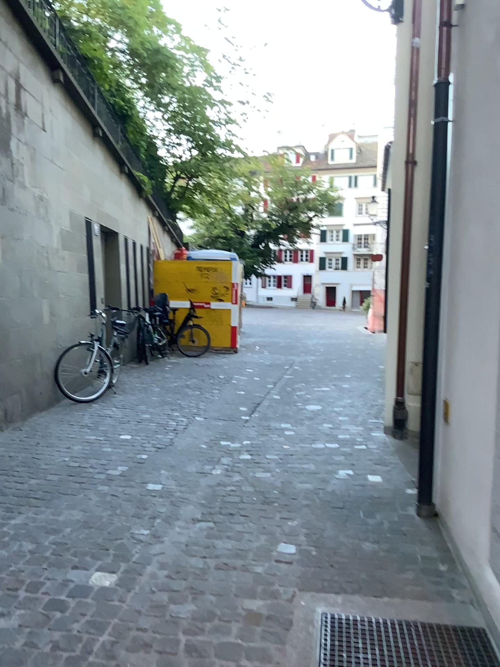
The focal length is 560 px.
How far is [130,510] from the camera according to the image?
3.30 meters

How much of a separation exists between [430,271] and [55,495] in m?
2.67

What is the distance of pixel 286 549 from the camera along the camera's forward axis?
2852 millimetres

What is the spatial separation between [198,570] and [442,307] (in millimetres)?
1891

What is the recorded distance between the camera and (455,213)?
9.78 feet

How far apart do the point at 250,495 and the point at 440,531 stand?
3.93 ft

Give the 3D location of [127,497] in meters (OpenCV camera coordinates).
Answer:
(-0.77, 1.08, 3.50)

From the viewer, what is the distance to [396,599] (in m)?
2.39

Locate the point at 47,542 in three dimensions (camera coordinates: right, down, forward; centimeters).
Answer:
(-104, 111, 285)

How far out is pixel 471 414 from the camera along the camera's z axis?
8.41ft

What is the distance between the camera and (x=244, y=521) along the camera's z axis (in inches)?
126

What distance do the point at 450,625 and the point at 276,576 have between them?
0.77 m

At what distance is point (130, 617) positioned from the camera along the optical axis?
2.23m

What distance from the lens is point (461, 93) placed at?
286 cm

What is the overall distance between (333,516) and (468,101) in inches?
93.1

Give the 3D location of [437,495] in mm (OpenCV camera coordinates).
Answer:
(1096, 981, 3227)

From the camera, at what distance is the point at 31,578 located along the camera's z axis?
2494mm
